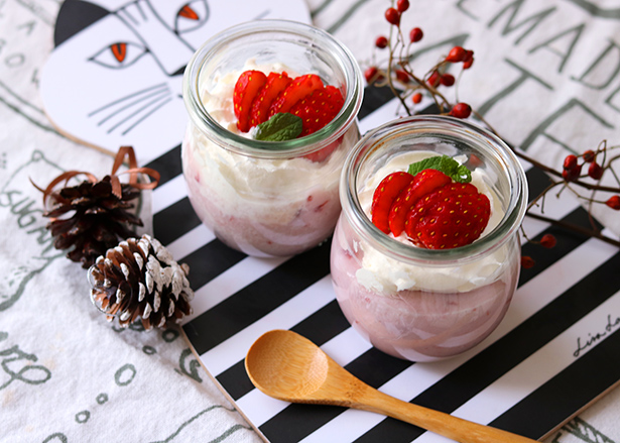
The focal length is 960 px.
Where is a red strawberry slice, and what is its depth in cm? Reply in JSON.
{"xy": [449, 217], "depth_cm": 34.3}
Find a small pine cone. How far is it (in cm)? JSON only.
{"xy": [140, 284], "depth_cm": 38.8}
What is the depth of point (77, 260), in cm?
42.2
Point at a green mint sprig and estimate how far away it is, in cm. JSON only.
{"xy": [443, 168], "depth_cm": 35.9}
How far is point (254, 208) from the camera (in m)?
0.383
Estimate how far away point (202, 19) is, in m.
0.508
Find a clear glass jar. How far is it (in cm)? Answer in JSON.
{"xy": [417, 275], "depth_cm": 34.7}
